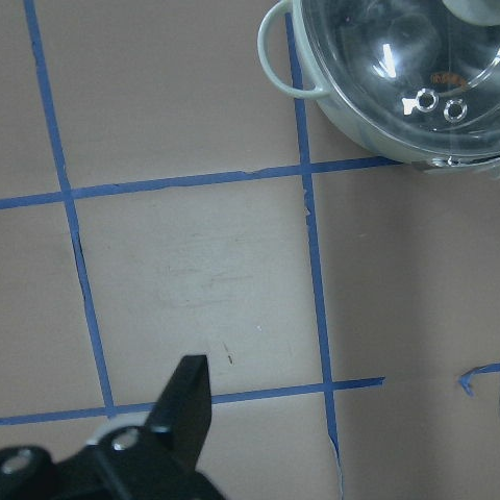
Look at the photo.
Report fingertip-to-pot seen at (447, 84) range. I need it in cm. about 34.7 cm
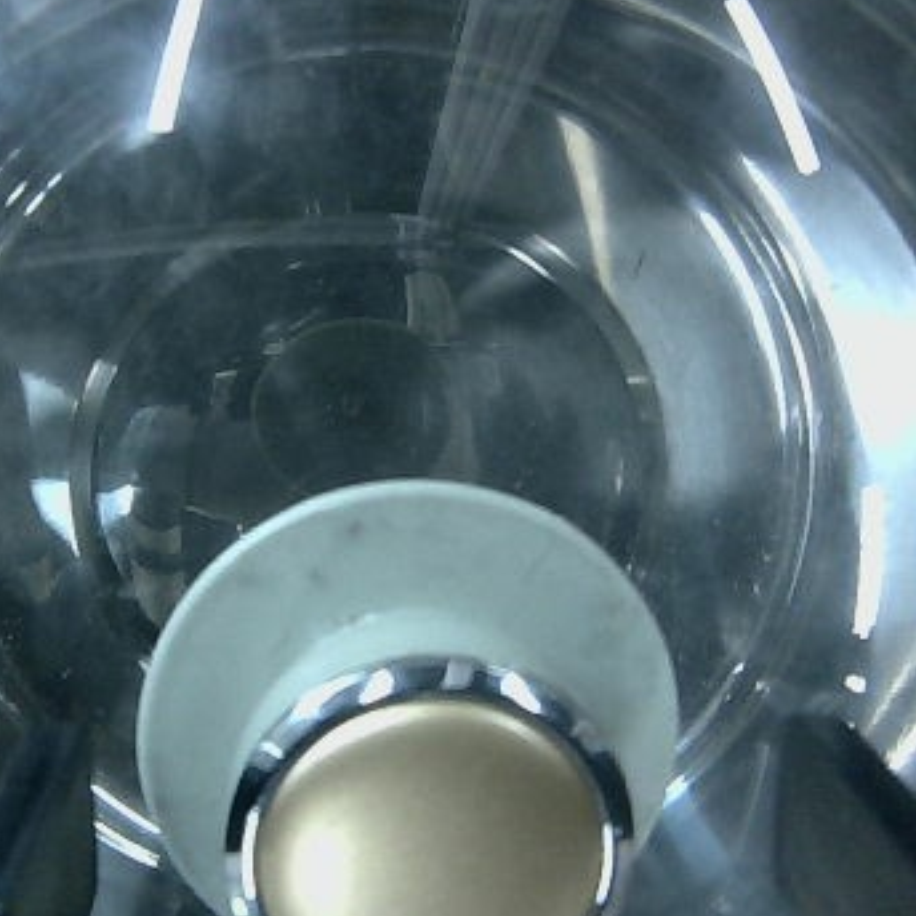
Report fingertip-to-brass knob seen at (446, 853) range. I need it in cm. about 2.3 cm
